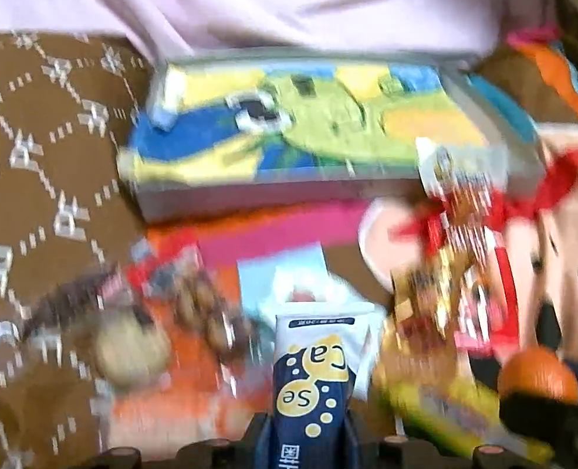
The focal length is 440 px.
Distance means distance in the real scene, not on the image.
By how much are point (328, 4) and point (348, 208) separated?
30.7cm

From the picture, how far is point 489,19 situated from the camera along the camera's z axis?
537 millimetres

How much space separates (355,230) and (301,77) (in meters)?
0.252

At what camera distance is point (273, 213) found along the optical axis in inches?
13.49

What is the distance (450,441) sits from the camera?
21.4cm

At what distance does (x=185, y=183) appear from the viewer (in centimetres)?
30.6

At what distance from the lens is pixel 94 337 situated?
24.9 cm

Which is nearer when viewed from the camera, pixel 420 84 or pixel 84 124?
pixel 84 124

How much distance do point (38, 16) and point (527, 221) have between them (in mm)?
567

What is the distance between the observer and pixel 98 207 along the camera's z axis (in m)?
0.323

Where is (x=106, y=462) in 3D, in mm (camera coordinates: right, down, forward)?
(-41, 48, 80)

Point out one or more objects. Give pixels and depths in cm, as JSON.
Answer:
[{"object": "long dark blue snack stick", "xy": [309, 410], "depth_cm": 13.1}, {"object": "yellow bar", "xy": [442, 410], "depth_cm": 23.4}]

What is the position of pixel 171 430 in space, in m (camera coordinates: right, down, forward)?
(-0.060, 0.095, 0.194)

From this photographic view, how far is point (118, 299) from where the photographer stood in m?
0.273

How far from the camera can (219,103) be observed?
0.456 metres

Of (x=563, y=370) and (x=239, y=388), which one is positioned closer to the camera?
(x=563, y=370)

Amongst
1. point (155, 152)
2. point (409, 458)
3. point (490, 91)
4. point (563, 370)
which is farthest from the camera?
point (490, 91)

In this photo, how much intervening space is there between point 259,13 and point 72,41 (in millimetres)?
216
